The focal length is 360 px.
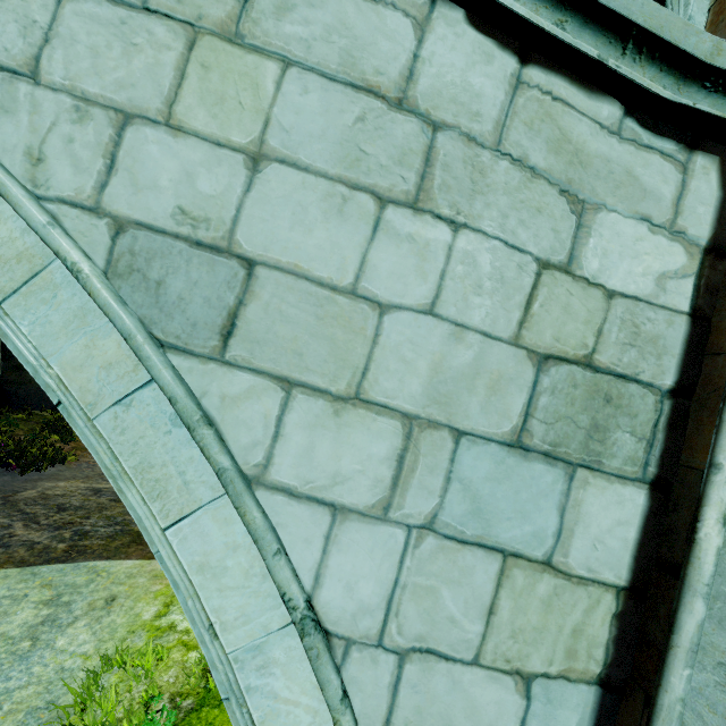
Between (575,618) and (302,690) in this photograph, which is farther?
(575,618)

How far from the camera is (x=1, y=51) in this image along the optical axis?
1422 millimetres

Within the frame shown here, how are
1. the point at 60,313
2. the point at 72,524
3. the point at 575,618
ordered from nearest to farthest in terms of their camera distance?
the point at 60,313, the point at 575,618, the point at 72,524

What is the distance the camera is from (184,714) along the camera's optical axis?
13.4 ft

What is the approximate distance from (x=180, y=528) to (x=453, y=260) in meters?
1.52

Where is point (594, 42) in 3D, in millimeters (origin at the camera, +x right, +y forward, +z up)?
(975, 1525, 1347)

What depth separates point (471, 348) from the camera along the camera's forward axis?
152cm

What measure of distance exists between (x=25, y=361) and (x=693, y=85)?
118 inches

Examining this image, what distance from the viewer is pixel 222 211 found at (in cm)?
146

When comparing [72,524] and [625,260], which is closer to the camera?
[625,260]

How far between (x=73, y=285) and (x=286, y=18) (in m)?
1.39

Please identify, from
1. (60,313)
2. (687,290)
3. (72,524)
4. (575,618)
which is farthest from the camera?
(72,524)

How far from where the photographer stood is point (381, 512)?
1.48m

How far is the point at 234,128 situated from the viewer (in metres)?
1.48

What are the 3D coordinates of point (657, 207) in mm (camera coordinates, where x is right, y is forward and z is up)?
(1300, 1604, 689)

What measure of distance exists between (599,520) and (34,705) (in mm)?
6229

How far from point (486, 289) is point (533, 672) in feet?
5.20

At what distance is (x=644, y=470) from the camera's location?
61.6 inches

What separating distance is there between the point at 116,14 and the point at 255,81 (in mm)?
602

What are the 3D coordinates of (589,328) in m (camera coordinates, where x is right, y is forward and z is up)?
(0.97, 1.56, 0.15)

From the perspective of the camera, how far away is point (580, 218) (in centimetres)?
159

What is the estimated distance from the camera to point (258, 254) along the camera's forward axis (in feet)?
4.82
